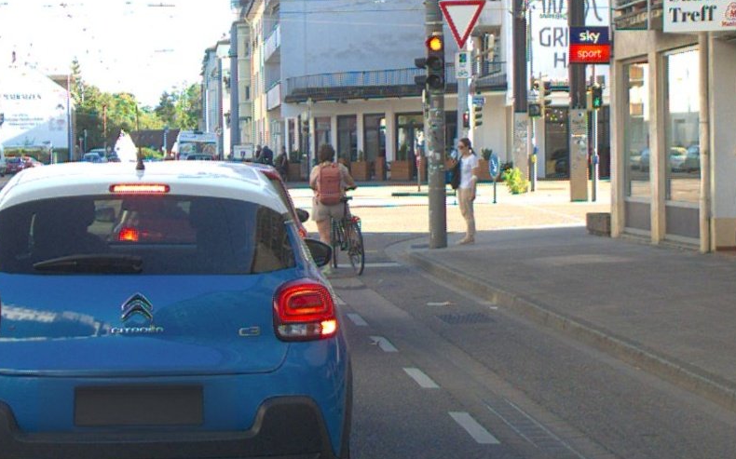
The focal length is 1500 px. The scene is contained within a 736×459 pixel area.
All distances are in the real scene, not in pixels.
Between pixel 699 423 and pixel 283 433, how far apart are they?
3.86 m

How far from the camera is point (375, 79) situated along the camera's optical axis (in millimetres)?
74105

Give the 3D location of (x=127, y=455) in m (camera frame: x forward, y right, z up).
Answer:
(5.48, -0.87, -0.78)

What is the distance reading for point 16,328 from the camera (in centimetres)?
555

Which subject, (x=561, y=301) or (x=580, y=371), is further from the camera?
(x=561, y=301)

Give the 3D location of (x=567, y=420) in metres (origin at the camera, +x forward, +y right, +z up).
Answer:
(9.05, 1.18, -1.08)

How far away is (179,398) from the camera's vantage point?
18.1 feet

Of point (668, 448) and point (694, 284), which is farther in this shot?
point (694, 284)

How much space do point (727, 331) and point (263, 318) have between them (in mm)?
6852

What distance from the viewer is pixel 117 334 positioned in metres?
5.55

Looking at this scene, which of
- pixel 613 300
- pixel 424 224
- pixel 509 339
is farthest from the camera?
pixel 424 224

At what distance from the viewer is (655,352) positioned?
10850 millimetres

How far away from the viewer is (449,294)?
1678 cm

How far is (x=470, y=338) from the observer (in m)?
12.9

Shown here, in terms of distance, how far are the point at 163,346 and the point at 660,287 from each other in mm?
10320

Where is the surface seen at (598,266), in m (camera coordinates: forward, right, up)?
(17.56, 2.66, -0.40)

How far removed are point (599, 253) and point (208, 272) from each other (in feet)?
47.9

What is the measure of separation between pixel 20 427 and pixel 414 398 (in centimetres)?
458

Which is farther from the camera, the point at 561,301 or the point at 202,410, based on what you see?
the point at 561,301

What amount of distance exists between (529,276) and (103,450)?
12.0 metres

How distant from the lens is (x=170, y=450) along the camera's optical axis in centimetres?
553

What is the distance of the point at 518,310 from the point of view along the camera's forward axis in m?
15.0

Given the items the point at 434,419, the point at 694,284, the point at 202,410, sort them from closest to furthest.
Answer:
1. the point at 202,410
2. the point at 434,419
3. the point at 694,284
